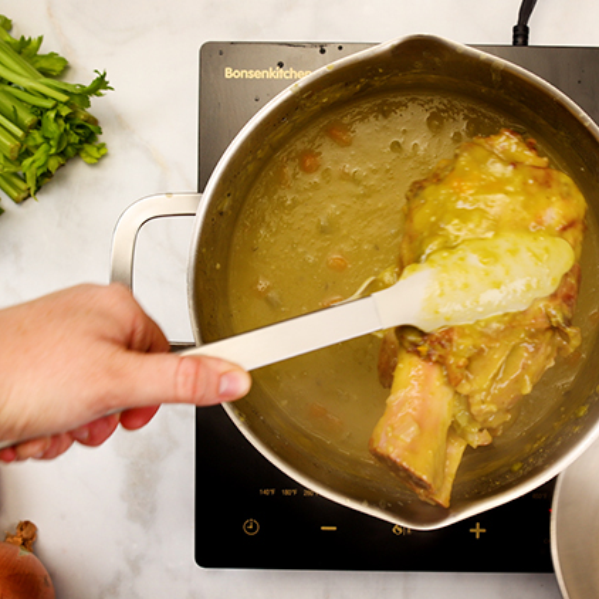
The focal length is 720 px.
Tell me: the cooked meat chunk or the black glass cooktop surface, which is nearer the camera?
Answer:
The cooked meat chunk.
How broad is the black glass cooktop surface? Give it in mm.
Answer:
230 millimetres.
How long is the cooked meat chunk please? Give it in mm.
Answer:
197 millimetres.
